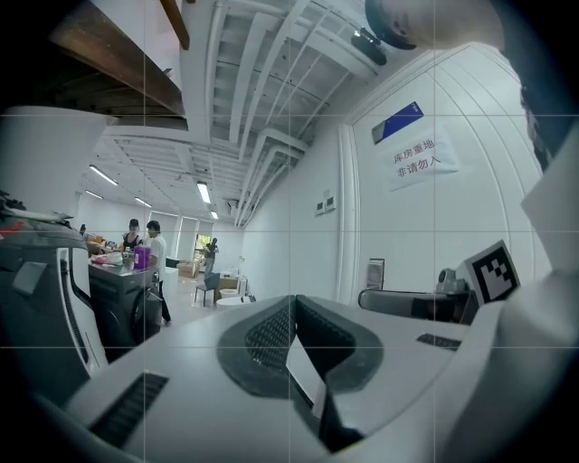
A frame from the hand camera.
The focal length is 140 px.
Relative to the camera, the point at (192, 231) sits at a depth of 388 centimetres.
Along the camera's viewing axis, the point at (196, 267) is 412 centimetres out.
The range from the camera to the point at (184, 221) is 377 centimetres.
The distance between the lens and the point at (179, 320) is 163 centimetres.
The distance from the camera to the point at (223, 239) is 412 centimetres.
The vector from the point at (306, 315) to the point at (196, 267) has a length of 537 centimetres.
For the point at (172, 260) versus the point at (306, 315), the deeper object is the point at (172, 260).
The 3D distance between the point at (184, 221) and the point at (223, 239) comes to 146 centimetres.
